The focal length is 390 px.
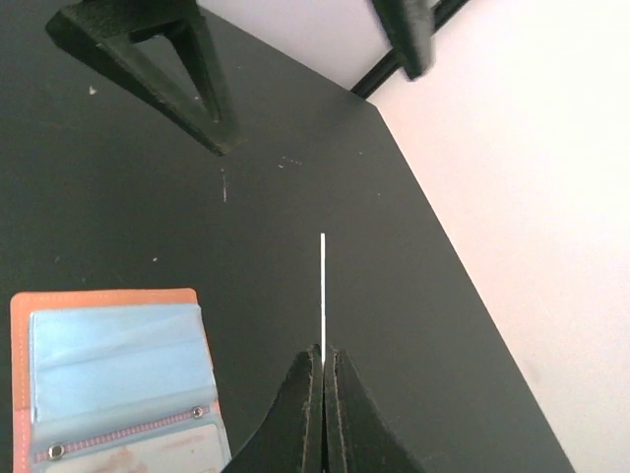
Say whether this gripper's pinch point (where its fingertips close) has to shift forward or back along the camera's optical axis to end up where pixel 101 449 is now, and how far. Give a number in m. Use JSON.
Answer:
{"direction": "forward", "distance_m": 0.089}

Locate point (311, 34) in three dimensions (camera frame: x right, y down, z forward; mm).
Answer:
(1, -367, 693)

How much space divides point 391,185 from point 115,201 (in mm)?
470

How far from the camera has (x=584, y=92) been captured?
1.883 ft

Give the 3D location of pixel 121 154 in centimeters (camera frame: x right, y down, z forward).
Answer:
(-14.8, -6.5, 30.0)

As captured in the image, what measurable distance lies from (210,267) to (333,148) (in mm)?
333

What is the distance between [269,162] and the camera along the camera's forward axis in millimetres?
435

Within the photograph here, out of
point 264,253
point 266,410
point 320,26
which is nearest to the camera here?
point 266,410

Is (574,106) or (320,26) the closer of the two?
(574,106)

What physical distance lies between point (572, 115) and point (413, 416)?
20.29 inches

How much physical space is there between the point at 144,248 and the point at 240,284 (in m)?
0.079

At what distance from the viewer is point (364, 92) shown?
0.837 m

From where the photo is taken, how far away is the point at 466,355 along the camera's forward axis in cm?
50.7

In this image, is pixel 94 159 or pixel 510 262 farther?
pixel 510 262

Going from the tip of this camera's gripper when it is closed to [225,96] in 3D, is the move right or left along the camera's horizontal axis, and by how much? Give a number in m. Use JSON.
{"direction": "left", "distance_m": 0.043}

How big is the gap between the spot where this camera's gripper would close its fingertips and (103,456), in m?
0.153

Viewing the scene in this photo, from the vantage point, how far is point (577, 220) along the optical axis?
0.570 metres

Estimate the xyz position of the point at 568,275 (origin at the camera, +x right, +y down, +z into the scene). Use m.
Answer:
(0.387, 0.057, 0.573)

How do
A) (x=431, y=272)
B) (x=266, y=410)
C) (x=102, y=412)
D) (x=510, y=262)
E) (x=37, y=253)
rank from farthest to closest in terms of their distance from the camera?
(x=510, y=262)
(x=431, y=272)
(x=37, y=253)
(x=102, y=412)
(x=266, y=410)

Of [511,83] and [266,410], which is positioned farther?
[511,83]

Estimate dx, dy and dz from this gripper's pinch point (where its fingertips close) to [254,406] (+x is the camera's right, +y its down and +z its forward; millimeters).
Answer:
(-41, 81, 165)

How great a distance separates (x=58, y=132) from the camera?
10.69 inches

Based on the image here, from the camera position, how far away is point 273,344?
301 mm

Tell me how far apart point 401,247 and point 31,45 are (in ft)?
1.501

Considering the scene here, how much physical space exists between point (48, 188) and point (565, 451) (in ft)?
2.342

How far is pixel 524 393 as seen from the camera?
1.868 feet

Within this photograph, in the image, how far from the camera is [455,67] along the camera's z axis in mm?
721
